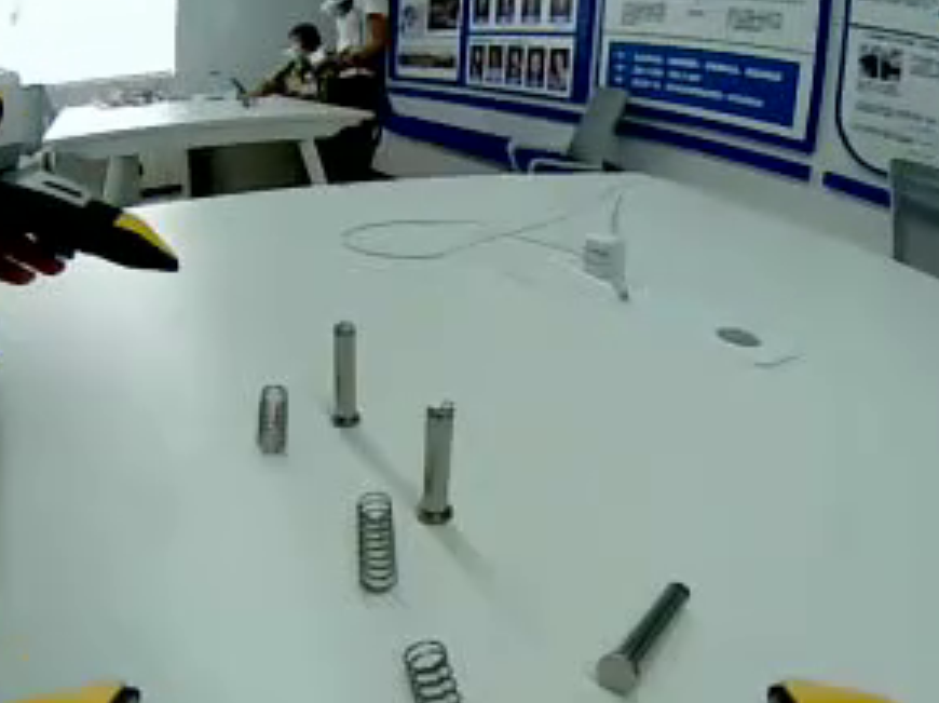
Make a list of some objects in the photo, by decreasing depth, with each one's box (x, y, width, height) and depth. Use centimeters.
- gray mesh chair: [508, 84, 120, 91], 275.3 cm
- white desk: [45, 97, 324, 107], 200.2 cm
- white power adapter: [583, 233, 45, 68], 63.5 cm
- metal pin: [256, 386, 32, 68], 37.3 cm
- metal pin: [418, 402, 35, 123], 28.7 cm
- metal spring: [356, 492, 42, 101], 27.7 cm
- metal pin: [596, 583, 94, 110], 21.8 cm

